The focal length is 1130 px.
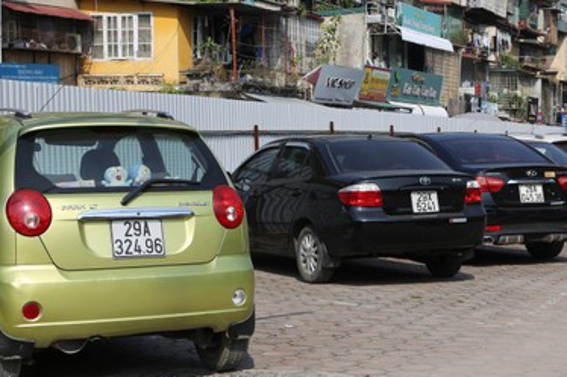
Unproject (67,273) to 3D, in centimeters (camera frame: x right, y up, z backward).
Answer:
(-125, -49, -661)

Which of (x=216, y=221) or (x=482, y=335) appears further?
(x=482, y=335)

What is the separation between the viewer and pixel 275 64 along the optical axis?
38708mm

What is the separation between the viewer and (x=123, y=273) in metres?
6.74

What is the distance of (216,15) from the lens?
36034 mm

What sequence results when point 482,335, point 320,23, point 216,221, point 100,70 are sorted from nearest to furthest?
point 216,221
point 482,335
point 100,70
point 320,23

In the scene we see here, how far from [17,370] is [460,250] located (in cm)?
657

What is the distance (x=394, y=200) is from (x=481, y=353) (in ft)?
12.8

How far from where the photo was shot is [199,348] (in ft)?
24.9

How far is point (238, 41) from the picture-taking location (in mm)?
36556

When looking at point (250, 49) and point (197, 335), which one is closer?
point (197, 335)

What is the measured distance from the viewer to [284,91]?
3800 cm

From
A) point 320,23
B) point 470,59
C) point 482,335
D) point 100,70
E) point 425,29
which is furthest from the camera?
point 470,59

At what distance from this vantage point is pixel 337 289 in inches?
472

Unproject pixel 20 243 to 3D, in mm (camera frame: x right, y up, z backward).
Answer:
(-1504, -313, -6563)

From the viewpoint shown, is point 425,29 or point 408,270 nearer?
point 408,270

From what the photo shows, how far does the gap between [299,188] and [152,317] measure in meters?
6.05

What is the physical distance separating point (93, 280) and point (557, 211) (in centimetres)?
875

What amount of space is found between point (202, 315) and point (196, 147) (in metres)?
1.12

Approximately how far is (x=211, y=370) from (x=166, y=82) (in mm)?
26883

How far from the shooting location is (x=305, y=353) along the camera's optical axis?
8.26m

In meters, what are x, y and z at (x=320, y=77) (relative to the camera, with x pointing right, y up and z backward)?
(1.31, 3.91, -39.77)

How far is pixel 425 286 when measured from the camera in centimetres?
1222
